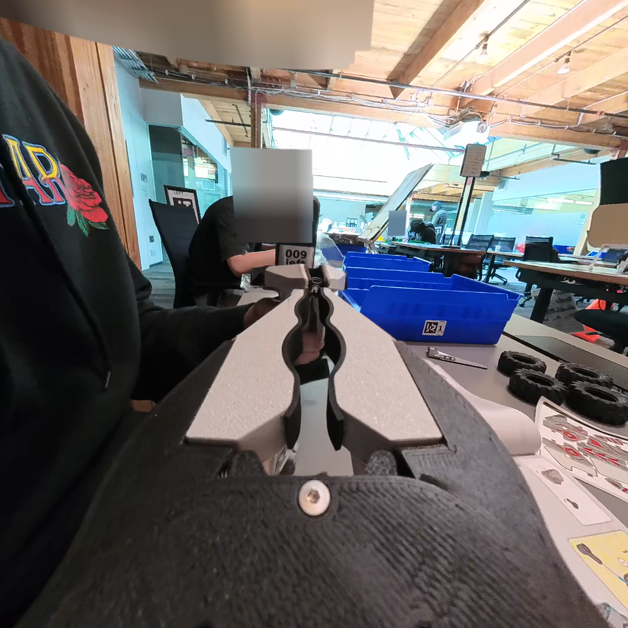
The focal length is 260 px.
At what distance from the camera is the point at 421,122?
482.1cm

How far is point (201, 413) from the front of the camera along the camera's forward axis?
69 mm

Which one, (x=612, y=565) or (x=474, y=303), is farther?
(x=474, y=303)

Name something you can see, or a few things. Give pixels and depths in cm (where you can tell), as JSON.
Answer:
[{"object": "sticker sheet", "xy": [584, 445], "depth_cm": 26.5}, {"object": "small black Lego pin", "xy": [314, 288]}]

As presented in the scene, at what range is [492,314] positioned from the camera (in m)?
0.48

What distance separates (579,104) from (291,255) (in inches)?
287.67

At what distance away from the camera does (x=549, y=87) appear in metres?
4.41

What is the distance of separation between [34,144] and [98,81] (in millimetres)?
630

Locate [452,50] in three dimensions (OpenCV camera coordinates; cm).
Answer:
(195.5, -372.3, 371.9)

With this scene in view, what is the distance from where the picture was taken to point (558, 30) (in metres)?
3.13

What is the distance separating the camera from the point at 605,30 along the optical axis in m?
3.17

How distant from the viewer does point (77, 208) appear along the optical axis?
0.758ft

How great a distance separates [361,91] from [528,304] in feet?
14.89

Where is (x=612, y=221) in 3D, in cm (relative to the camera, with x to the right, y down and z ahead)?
(164.0, -50.9, 144.6)

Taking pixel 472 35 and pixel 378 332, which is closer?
pixel 378 332

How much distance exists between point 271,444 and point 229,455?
0.042 feet

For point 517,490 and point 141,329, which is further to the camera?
point 141,329

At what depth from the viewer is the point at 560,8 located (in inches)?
117.54
